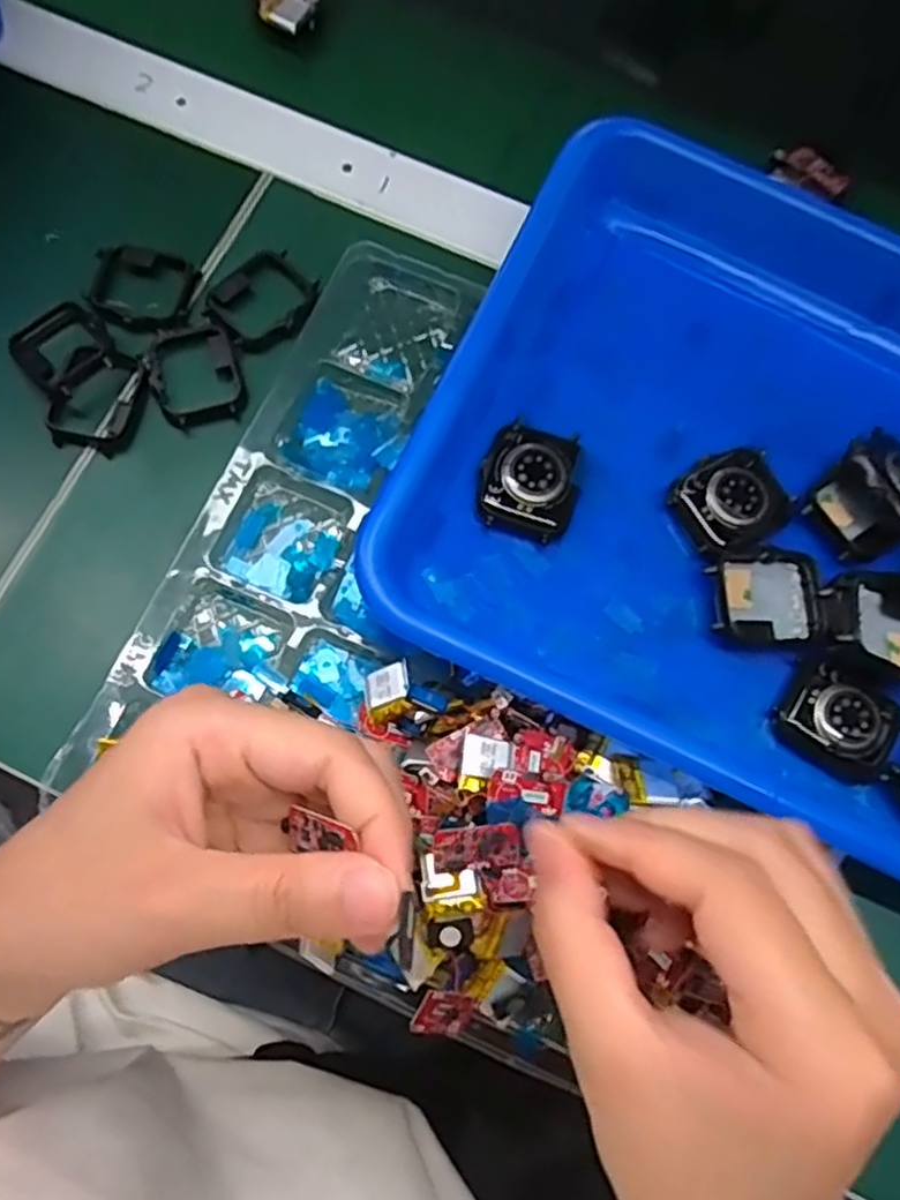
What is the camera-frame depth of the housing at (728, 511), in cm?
29.8
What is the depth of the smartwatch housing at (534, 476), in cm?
29.3
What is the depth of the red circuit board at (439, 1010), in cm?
24.9
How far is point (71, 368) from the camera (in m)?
0.327
